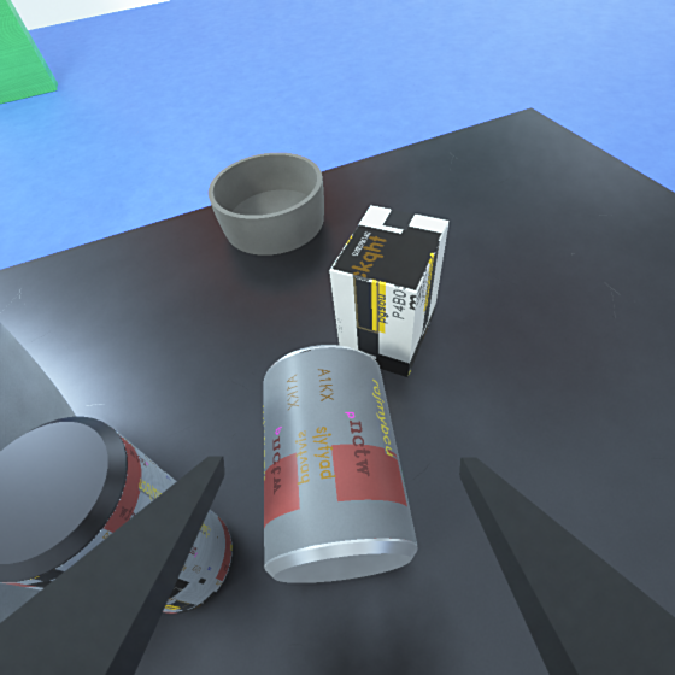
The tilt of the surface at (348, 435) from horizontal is 19°.
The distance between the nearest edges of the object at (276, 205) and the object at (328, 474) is 16.4 centimetres.
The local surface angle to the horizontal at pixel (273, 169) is 88°.
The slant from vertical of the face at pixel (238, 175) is 2°.
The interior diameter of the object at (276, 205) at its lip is 9.9 centimetres.
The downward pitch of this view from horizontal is 53°.
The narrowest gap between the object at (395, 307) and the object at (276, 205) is 9.3 centimetres.
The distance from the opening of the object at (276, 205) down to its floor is 3.9 centimetres.
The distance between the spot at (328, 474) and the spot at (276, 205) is 32.2 centimetres.
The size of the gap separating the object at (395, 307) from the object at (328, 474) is 2.3 centimetres.
